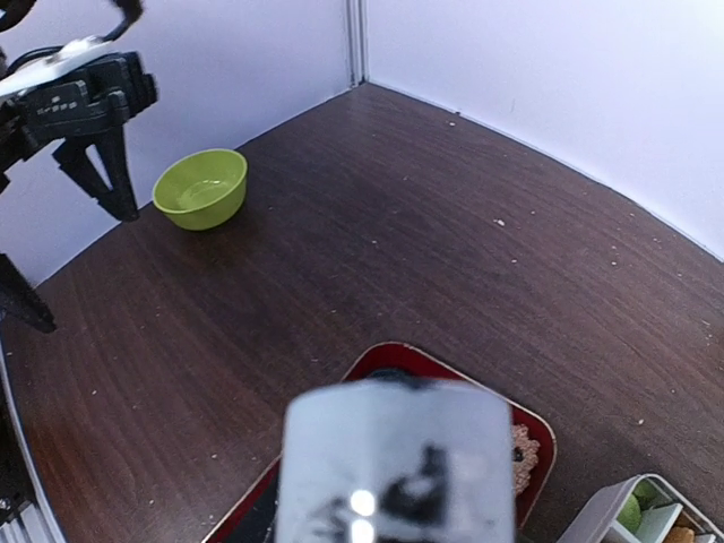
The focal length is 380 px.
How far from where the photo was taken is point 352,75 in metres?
0.666

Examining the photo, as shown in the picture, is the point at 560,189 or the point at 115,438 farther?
the point at 560,189

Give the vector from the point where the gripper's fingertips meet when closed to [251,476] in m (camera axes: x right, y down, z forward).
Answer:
(-0.087, 0.099, 0.154)

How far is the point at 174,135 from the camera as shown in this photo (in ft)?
1.568

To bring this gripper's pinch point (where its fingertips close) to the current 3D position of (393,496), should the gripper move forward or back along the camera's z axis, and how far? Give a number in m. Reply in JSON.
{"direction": "back", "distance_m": 0.035}

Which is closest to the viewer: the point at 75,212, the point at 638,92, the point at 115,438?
the point at 115,438

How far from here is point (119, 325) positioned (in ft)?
1.085

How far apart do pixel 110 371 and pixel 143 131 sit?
0.322 metres

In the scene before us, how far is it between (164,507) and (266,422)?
0.111m

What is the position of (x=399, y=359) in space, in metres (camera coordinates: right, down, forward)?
(0.025, 0.070, 0.294)

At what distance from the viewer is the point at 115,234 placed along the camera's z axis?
41.4cm

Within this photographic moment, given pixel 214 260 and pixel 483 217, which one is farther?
pixel 483 217

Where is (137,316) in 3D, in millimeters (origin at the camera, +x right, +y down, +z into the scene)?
(-232, 47, 337)

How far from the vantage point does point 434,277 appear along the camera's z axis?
1.179 ft

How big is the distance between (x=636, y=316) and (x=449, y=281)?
0.658 ft

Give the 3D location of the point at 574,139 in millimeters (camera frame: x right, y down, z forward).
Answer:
(292, -183, 469)

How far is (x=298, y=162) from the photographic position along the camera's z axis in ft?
1.588

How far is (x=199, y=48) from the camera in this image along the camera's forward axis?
0.435m

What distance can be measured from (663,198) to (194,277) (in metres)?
0.593

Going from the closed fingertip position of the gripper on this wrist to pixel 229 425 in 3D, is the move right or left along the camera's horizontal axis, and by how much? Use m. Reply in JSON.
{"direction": "left", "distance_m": 0.111}

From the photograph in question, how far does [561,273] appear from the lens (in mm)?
358

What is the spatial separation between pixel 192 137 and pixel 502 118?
0.467m

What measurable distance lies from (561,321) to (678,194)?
287 mm

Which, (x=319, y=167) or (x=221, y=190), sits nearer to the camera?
(x=221, y=190)

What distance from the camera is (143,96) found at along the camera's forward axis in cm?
11.8

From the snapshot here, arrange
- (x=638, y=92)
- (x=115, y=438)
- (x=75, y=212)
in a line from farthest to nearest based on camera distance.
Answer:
(x=75, y=212) → (x=638, y=92) → (x=115, y=438)

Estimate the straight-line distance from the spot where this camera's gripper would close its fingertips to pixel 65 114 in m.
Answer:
0.157
